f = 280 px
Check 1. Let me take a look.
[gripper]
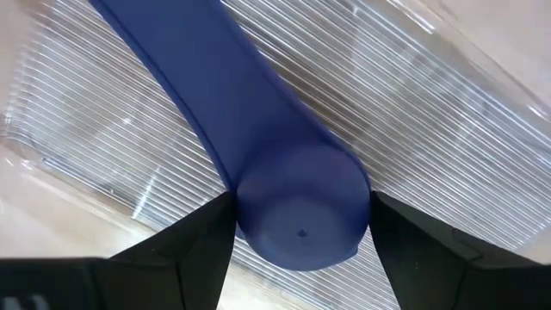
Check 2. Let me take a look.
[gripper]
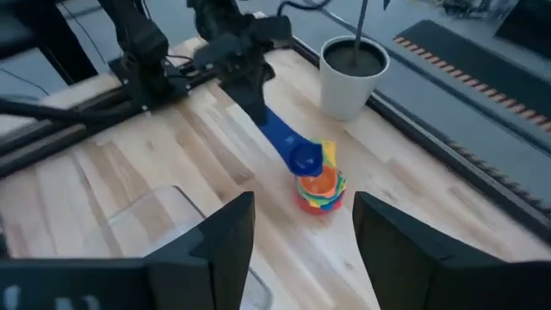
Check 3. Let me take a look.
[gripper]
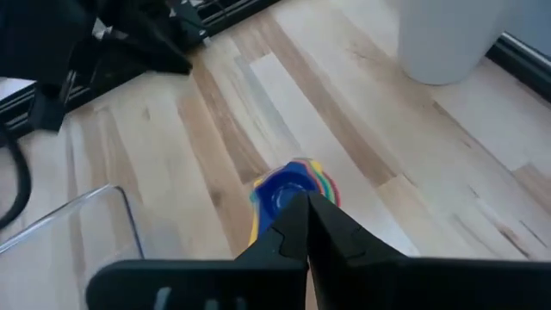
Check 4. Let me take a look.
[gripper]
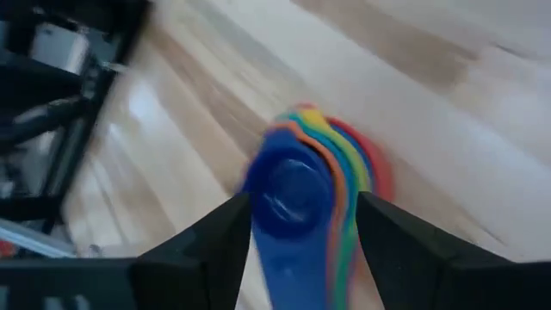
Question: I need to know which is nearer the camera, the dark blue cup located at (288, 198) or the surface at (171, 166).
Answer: The dark blue cup located at (288, 198)

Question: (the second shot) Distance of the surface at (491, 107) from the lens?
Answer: ~189 centimetres

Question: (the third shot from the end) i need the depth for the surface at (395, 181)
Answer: ~55 centimetres

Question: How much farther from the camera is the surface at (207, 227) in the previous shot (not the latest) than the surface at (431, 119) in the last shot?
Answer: 16 centimetres

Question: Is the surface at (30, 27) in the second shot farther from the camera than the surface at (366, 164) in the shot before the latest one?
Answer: Yes

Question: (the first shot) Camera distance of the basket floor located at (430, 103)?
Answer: ~9 centimetres

